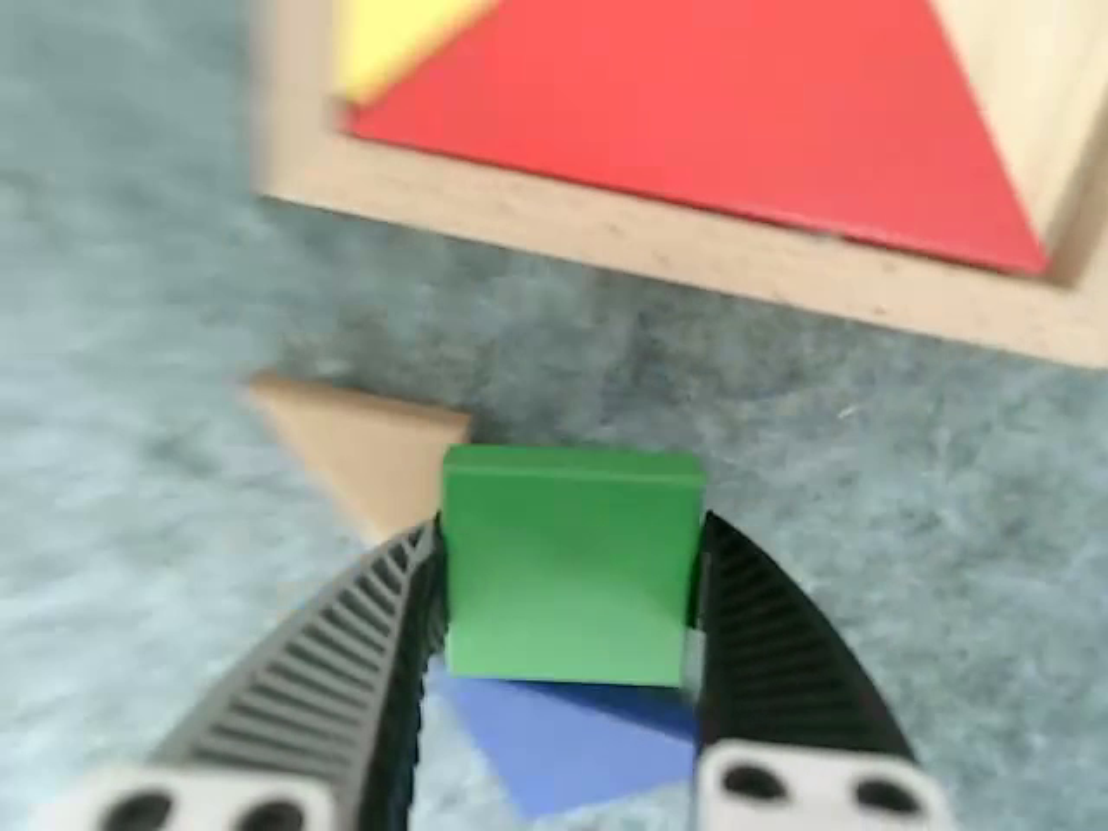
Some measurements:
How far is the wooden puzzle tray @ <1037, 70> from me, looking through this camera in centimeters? Around 10.3 cm.
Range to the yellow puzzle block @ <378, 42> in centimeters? Looks like 9.7 cm.
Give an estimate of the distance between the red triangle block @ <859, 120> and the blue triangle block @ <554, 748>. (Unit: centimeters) Roughly 11.6 cm in a straight line.
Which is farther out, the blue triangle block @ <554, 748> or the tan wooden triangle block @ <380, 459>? The blue triangle block is deeper.
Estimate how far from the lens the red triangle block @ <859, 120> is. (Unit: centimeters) Close to 9.9 cm.
